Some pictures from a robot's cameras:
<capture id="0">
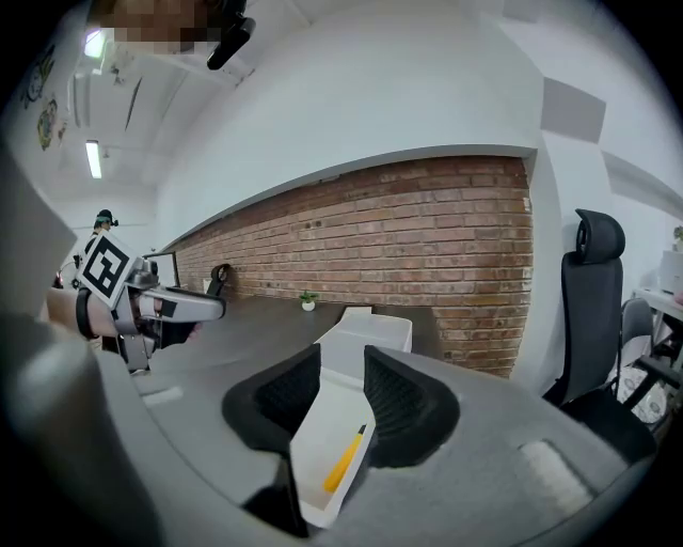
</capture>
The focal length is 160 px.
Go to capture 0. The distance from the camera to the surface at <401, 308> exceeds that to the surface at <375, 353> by 617 mm.
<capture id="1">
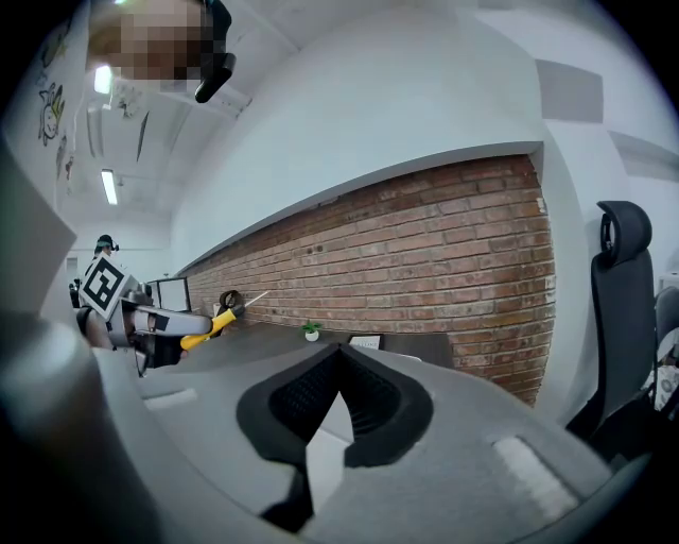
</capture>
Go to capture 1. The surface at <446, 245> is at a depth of 552 mm.
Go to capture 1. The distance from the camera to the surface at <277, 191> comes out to 779 mm.
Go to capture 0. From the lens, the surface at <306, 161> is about 677 mm away.
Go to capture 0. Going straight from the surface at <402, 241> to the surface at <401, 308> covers 303 mm.
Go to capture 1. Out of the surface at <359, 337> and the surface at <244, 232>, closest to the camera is the surface at <359, 337>.
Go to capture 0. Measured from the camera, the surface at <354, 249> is 790 mm away.
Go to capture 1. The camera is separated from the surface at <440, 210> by 551 mm.
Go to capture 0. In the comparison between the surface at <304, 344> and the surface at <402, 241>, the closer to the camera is the surface at <304, 344>.
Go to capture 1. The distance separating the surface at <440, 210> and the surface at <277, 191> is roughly 784 mm.
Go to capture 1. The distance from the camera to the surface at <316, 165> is 650 mm.
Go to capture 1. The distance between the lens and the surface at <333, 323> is 811 mm.
